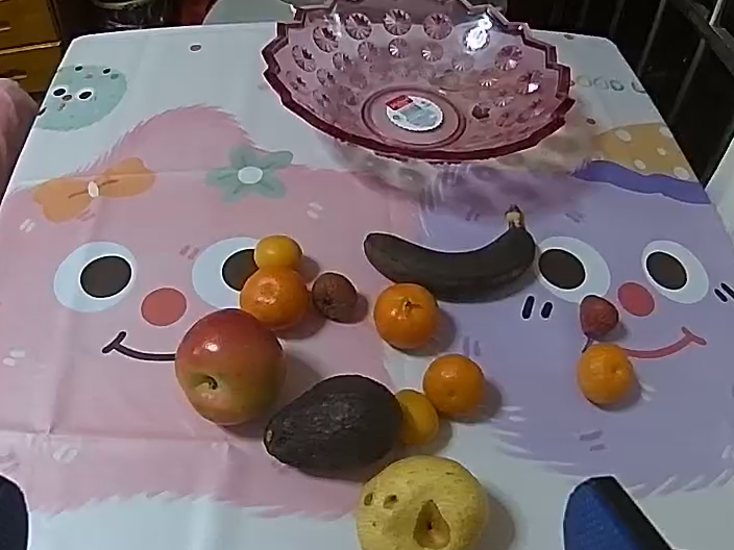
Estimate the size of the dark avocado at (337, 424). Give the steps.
Actual size ≈ 8.1 cm
Edge pixels: (265, 448), (397, 405)
Apparent size = √((397 − 265)² + (448 − 405)²) = 139 px
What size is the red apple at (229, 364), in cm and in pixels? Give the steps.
Actual size ≈ 6.7 cm
Edge pixels: (205, 316), (255, 415)
Apparent size = √((255 − 205)² + (415 − 316)²) = 111 px
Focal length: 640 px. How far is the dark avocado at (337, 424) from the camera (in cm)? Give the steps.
Distance from the camera = focal length × actual size ÷ apparent size = 640 × 8.1 ÷ 139 = 37.3 cm
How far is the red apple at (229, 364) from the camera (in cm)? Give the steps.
Distance from the camera = focal length × actual size ÷ apparent size = 640 × 6.7 ÷ 111 = 38.6 cm
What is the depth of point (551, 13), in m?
1.081
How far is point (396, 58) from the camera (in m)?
0.619
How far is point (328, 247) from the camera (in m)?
0.496
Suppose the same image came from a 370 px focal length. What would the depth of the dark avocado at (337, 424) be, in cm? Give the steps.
Distance from the camera = focal length × actual size ÷ apparent size = 370 × 8.1 ÷ 139 = 21.6 cm
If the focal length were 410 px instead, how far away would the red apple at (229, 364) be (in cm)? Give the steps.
Distance from the camera = focal length × actual size ÷ apparent size = 410 × 6.7 ÷ 111 = 24.7 cm
